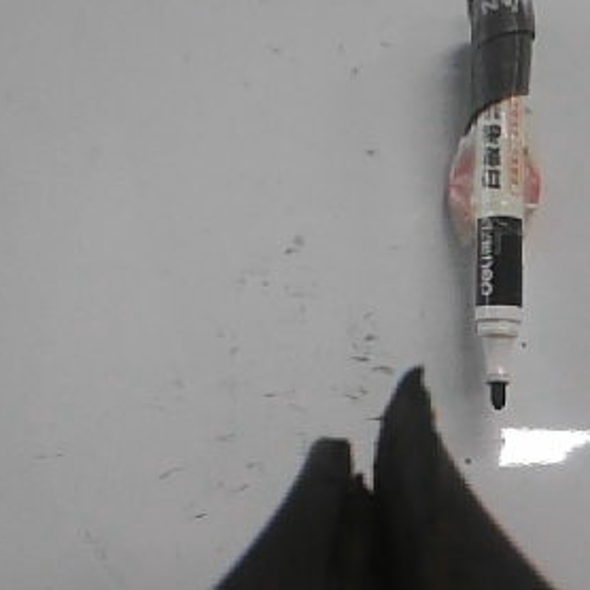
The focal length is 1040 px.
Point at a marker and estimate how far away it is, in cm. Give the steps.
Position in the image: (499, 7)
Edges: (471, 190), (526, 191)
Size in pixels = √((526 − 471)² + (191 − 190)²) = 55 px
Physical size ≈ 1.7 cm
Distance = focal length × physical size ÷ size in pixels = 1040 × 1.7 ÷ 55 = 32.1 cm
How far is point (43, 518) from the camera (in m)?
0.328
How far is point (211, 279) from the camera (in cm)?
34.2
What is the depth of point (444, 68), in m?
0.355
